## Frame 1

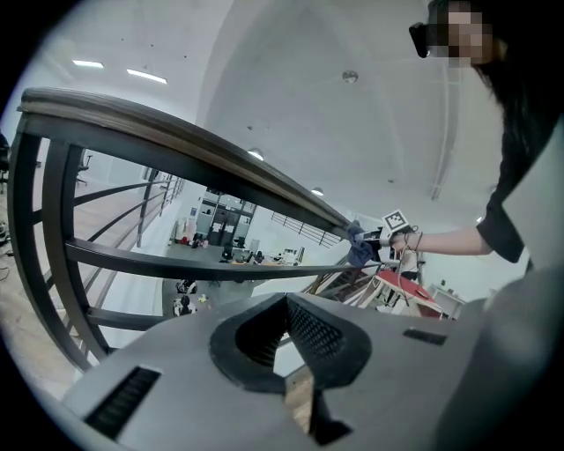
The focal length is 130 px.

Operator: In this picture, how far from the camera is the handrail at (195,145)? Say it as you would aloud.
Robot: One hundred sixty-nine millimetres
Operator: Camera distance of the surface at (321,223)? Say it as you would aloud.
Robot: Four hundred fifty-two millimetres
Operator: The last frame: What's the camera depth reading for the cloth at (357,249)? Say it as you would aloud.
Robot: Four hundred thirty-six millimetres
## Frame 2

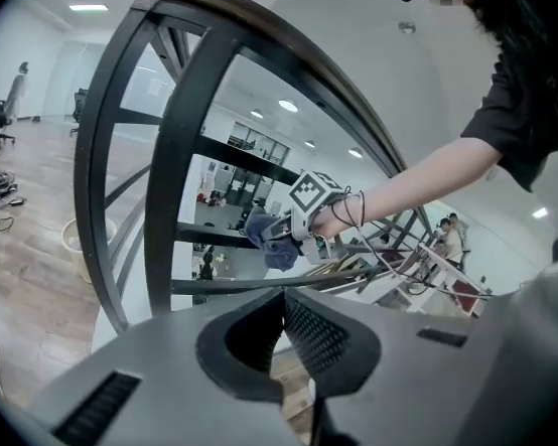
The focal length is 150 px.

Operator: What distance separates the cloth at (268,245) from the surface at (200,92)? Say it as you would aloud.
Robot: Two hundred ninety-four millimetres
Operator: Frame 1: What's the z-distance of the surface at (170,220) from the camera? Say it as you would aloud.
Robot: Two thousand one hundred twenty millimetres
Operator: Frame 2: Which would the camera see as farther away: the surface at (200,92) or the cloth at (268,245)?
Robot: The cloth at (268,245)
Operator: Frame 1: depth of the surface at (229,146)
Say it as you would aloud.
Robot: Two hundred four millimetres
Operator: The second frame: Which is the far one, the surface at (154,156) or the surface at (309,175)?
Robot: The surface at (309,175)
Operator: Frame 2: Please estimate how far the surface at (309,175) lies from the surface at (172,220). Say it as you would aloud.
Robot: Two hundred sixty millimetres
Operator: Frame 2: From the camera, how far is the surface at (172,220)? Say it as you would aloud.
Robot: Two hundred forty-one millimetres
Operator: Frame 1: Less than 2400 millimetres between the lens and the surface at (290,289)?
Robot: No
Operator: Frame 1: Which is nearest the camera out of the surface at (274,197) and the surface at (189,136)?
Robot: The surface at (189,136)
